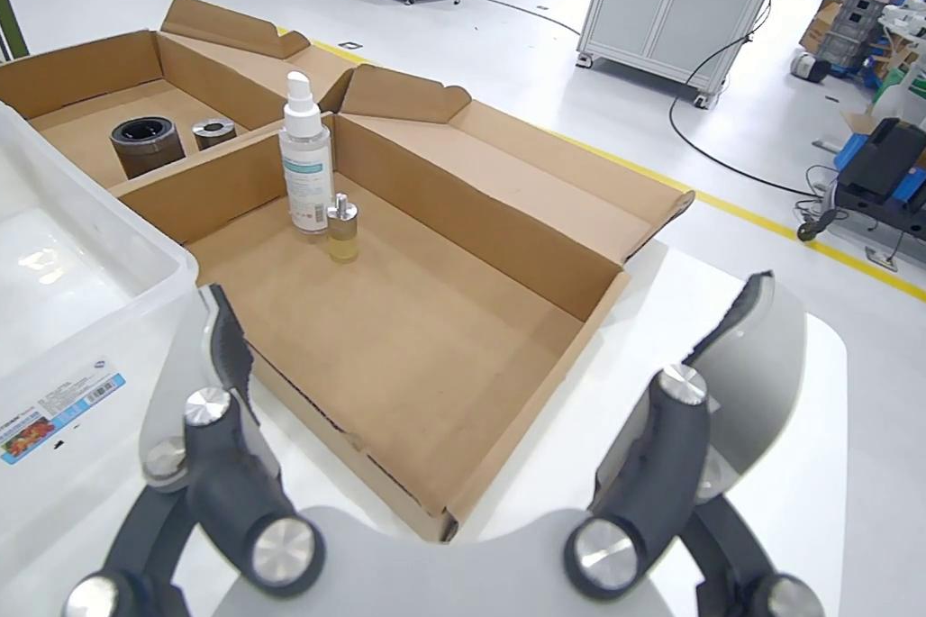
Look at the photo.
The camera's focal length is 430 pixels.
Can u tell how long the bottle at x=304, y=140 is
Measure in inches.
5.5
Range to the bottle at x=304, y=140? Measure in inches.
13.4
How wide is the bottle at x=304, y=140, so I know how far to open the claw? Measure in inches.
1.5
